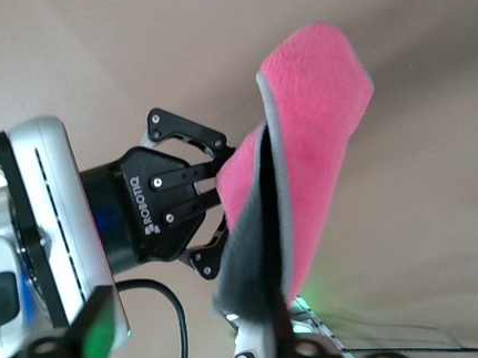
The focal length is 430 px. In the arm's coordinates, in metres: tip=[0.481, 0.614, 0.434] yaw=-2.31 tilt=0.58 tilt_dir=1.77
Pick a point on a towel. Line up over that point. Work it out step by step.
Towel: pixel (309, 140)
Spot straight below the gripper: (232, 225)
Error right in the image ~ 0.030 m
Error up in the image ~ 0.045 m
Image right, in the arm's axes = (cos(yaw), sin(yaw)) = (cos(-2.31), sin(-2.31)) = (-0.674, -0.739)
Image up, in the arm's axes = (-sin(yaw), cos(yaw)) = (0.739, -0.674)
Move = error right * image right + error up * image up = 0.030 * (-0.674, -0.739) + 0.045 * (0.739, -0.674) = (0.013, -0.052) m
Target = tip + move = (0.481, 0.614) + (0.013, -0.052) = (0.494, 0.562) m
Distance to move = sqrt(0.013**2 + (-0.052)**2) = 0.054 m
Lined up already (within 0.02 m)? 0.054 >= 0.02, so no
